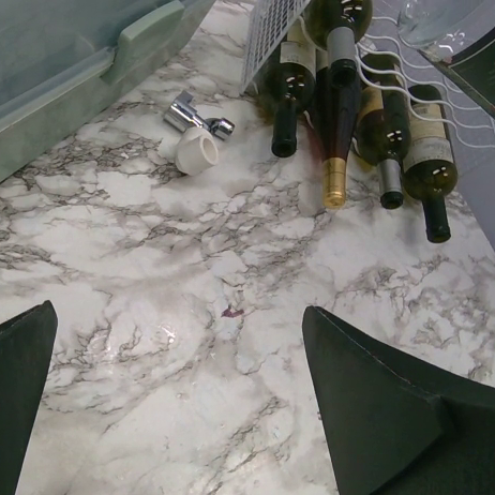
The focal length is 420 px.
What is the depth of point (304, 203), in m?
0.547
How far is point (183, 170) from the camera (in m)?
0.441
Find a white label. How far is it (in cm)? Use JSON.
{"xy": [431, 149], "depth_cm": 62.1}
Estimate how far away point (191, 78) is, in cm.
54.6
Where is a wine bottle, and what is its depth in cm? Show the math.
Location: (287, 83)
Endpoints: (262, 82), (312, 93)
Span in pixels = sqrt((312 - 262)^2 + (93 - 82)^2) = 51 px
Actual span: about 6.6 cm
Depth = focal length * actual span / span in pixels = 420 * 6.6 / 51 = 54.4 cm
